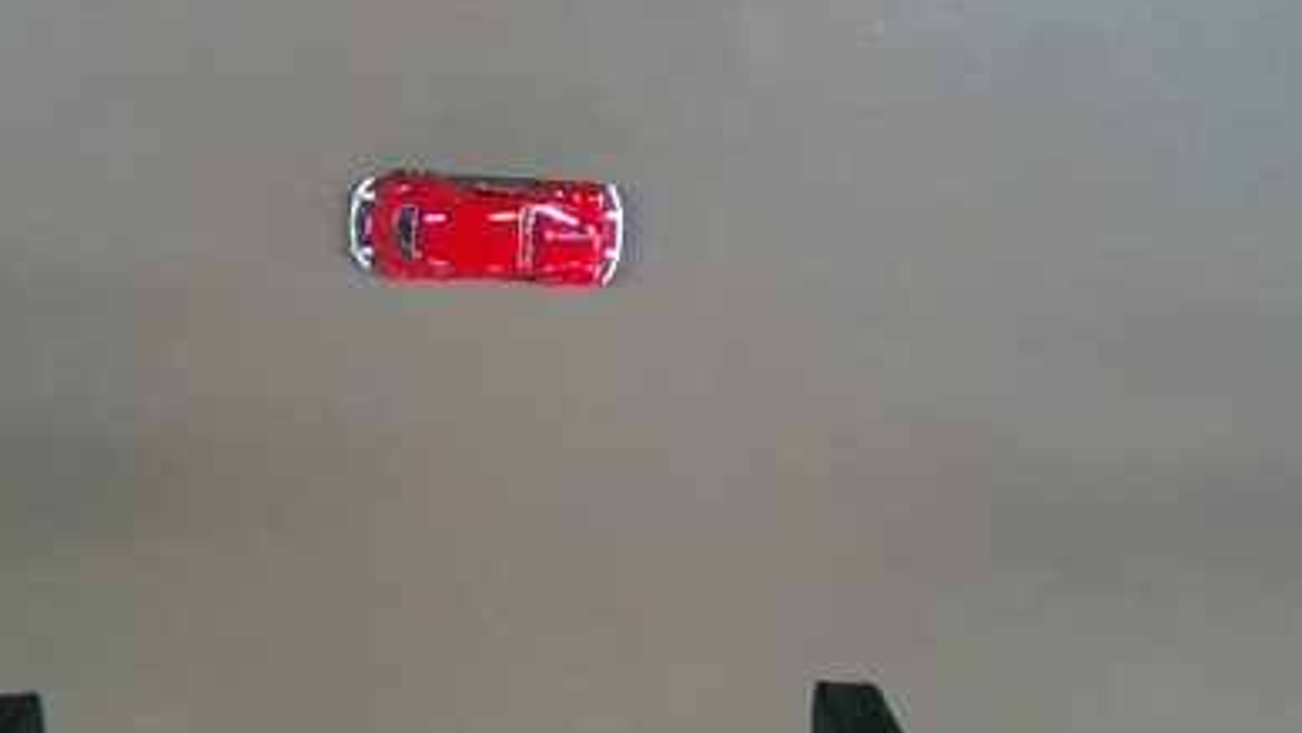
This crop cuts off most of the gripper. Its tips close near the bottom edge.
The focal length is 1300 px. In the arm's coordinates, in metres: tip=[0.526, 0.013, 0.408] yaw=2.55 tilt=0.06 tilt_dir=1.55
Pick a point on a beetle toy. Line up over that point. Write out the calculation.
Beetle toy: at (483, 225)
Where the gripper would land: (466, 244)
Error right in the picture ≈ 0.007 m
Error up in the picture ≈ 0.007 m
Picture right, in the arm's axes = (cos(yaw), sin(yaw)) = (cos(2.55), sin(2.55)) = (-0.830, 0.558)
Picture up, in the arm's axes = (-sin(yaw), cos(yaw)) = (-0.558, -0.830)
Move = error right · picture right + error up · picture up = 0.007 · (-0.830, 0.558) + 0.007 · (-0.558, -0.830) = (-0.010, -0.002) m
Goal = tip + move = (0.526, 0.013) + (-0.010, -0.002) = (0.516, 0.011) m
Length of the move = √((-0.010)² + (-0.002)²) = 0.010 m
Already lined up (within 0.02 m)? 0.010 < 0.02, so yes
